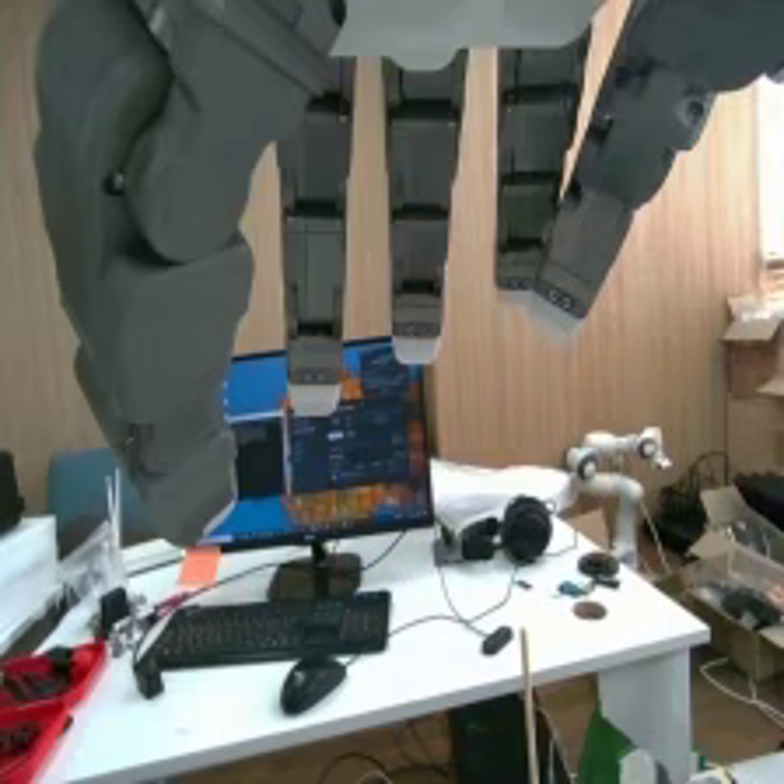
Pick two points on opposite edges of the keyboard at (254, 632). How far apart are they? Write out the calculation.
Physical span ≈ 43.5 cm
Opposite edges: (158, 640), (388, 621)
Apparent span = √((388 − 158)² + (640 − 621)²) = 231 px
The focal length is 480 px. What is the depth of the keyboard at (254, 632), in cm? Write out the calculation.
Distance from the camera = focal length × physical span ÷ apparent span = 480 × 43.5 ÷ 231 = 90.4 cm
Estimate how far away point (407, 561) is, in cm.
112.8
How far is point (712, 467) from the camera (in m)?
3.07
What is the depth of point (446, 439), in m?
2.66
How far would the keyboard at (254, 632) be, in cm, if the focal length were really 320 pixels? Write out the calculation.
Distance from the camera = focal length × physical span ÷ apparent span = 320 × 43.5 ÷ 231 = 60.3 cm
